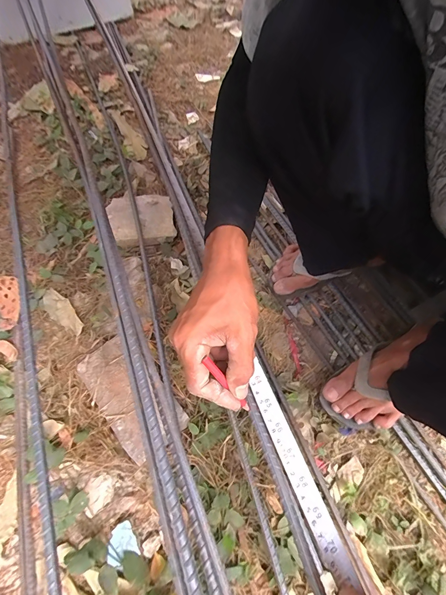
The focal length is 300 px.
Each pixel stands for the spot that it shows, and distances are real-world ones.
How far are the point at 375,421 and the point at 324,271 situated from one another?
25.6cm

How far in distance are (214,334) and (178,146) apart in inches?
28.47

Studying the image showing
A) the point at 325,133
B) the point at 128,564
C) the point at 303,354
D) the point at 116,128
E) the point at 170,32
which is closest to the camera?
the point at 325,133

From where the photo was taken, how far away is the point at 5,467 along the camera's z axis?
47.2 centimetres

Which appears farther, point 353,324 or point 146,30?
point 146,30

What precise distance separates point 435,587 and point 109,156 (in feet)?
3.31

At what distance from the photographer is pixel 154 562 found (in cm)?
40.3

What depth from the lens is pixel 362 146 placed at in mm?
232

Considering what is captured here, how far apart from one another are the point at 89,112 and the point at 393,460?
1.07 metres

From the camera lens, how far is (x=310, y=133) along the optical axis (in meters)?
0.25

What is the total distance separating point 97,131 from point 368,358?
2.821 ft

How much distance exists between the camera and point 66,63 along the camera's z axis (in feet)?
3.07

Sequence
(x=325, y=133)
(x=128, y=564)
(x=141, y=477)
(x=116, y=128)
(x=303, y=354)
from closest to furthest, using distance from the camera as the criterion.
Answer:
(x=325, y=133) < (x=128, y=564) < (x=141, y=477) < (x=303, y=354) < (x=116, y=128)

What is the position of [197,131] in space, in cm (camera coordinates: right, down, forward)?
(-6.9, -46.1, 84.1)

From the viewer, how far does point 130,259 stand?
621mm

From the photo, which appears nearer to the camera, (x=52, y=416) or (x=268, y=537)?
(x=268, y=537)

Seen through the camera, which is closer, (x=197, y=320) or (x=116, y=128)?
(x=197, y=320)

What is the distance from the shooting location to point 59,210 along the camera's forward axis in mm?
666

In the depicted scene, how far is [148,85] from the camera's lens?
90.4cm

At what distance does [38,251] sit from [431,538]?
33.06 inches

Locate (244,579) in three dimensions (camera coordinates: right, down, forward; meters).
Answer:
(0.028, 0.364, 0.392)

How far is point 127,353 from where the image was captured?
13.51 inches

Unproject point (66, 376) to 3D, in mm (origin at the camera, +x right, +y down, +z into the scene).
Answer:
(-269, 136, 521)
